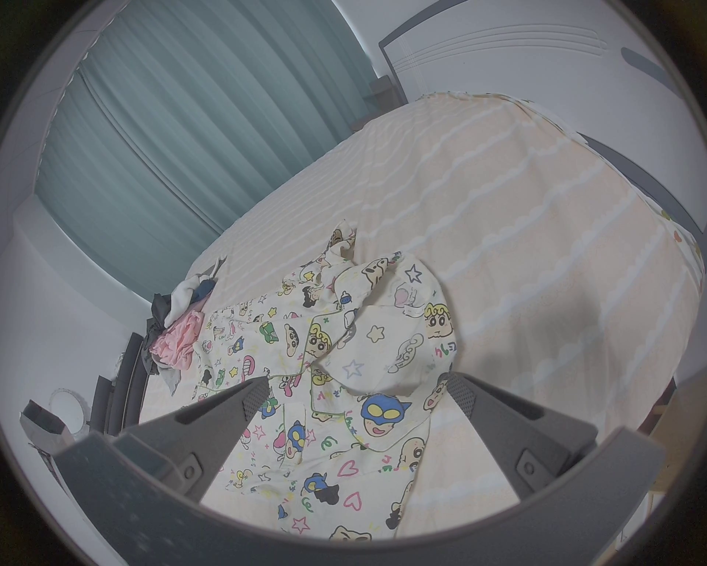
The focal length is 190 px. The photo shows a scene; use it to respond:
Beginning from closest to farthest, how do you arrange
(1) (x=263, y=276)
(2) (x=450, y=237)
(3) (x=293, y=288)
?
(2) (x=450, y=237) → (3) (x=293, y=288) → (1) (x=263, y=276)

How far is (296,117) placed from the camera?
103.2 cm

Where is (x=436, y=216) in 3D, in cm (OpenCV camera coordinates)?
(13.3, -10.5, 28.1)

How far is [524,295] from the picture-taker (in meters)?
0.16

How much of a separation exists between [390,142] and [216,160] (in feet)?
4.49

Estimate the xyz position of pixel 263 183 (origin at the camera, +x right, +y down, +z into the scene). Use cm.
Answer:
(-70.1, -77.7, 130.5)

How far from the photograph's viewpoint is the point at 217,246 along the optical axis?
1088mm

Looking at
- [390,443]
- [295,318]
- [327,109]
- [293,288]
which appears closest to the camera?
[390,443]

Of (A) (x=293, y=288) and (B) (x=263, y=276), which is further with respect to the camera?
(B) (x=263, y=276)

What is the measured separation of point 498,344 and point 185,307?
2.856 feet

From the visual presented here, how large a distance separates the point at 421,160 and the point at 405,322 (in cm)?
32.8

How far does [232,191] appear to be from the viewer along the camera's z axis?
1270 millimetres

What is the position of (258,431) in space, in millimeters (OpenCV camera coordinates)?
(-149, 232, 233)

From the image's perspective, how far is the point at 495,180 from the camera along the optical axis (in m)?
0.23

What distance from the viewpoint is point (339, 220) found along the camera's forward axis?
44.6 centimetres

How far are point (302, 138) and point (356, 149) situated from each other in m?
0.82

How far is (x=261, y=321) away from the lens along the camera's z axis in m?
0.38

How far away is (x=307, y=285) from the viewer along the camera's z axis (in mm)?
355

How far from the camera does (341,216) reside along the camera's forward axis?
1.492ft

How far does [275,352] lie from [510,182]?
0.47 m

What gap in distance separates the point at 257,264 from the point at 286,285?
0.795ft

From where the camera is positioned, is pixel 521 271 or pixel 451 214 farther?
pixel 451 214

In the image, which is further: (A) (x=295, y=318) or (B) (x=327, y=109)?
(B) (x=327, y=109)
